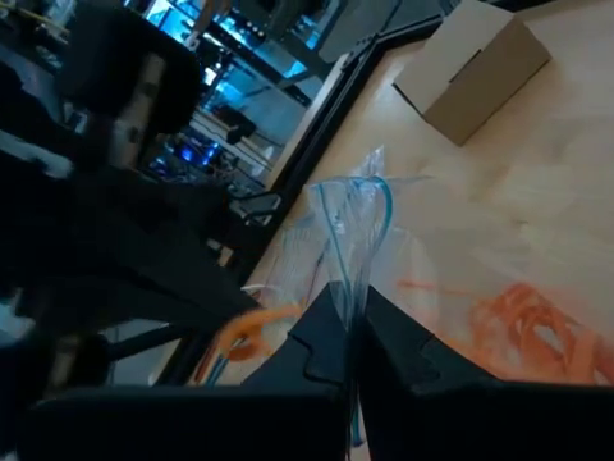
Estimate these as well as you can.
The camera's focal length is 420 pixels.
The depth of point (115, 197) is 0.170m.
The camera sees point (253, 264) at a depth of 0.637m.
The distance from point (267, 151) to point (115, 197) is 3.240m.
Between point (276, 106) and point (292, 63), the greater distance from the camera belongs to point (276, 106).
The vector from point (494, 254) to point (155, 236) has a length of 0.235m.
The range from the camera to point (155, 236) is 0.170m.
